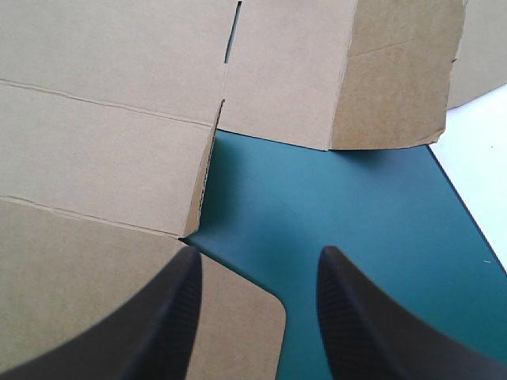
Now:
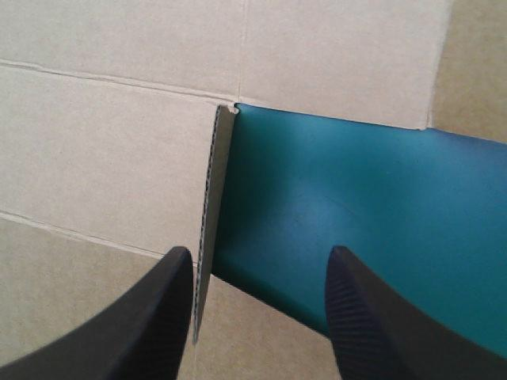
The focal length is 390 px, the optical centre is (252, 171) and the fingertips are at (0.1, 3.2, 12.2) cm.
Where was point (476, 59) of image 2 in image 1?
[354, 110]
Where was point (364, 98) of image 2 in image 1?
[293, 130]
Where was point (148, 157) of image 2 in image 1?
[147, 160]
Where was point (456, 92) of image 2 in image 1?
[344, 127]
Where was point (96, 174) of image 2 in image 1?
[101, 170]
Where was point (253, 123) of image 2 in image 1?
[224, 142]
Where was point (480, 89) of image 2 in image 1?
[356, 124]
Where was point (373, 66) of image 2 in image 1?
[299, 113]
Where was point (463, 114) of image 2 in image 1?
[347, 138]
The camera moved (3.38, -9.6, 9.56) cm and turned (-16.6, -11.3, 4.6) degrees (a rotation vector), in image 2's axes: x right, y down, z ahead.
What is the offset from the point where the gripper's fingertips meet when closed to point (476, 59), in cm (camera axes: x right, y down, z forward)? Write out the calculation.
Same point in image 1: (354, 110)
Lens distortion: small
With the camera's turn undone = (354, 110) rotated by (16.6, 11.3, -4.6) degrees = (447, -39)
Parallax in y = -39 − 59 = -98 px
Pixels from centre = -39 − 171 = -210 px
Depth = (focal length × move down − pixels from centre × move ahead) ÷ parallax = (390 × (-9.6) − (-210) × 9.56) ÷ (-98) = (-3744 − (-2007.6)) ÷ (-98) = -1736.4 ÷ (-98) = 17.7 cm
Right of the camera ≈ 10.0 cm
Down from the camera ≈ -5.0 cm
From the fingertips = (right, down, depth) − fingertips = (10.0, -5.0, 17.7) − (0.1, 3.2, 12.2) = (9.9, -8.2, 5.5) cm
Between the fingers? no
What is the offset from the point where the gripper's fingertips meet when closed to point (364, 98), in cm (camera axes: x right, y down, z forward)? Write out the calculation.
Same point in image 1: (293, 130)
Lens distortion: small
With the camera's turn undone = (293, 130) rotated by (16.6, 11.3, -4.6) degrees = (372, -3)
Parallax in y = -3 − 98 = -101 px
Pixels from centre = -3 − 171 = -174 px
Depth = (focal length × move down − pixels from centre × move ahead) ÷ parallax = (390 × (-9.6) − (-174) × 9.56) ÷ (-101) = (-3744 − (-1663.44)) ÷ (-101) = -2080.56 ÷ (-101) = 20.6 cm
Right of the camera = (x − centre x) × depth ÷ focal length = (364 − 252) × 20.6 ÷ 390 = 5.9 cm
Down from the camera = (y − centre y) × depth ÷ focal length = (98 − 171) × 20.6 ÷ 390 = -3.9 cm
From the fingertips = (right, down, depth) − fingertips = (5.9, -3.9, 20.6) − (0.1, 3.2, 12.2) = (5.8, -7.1, 8.4) cm
Between the fingers? no
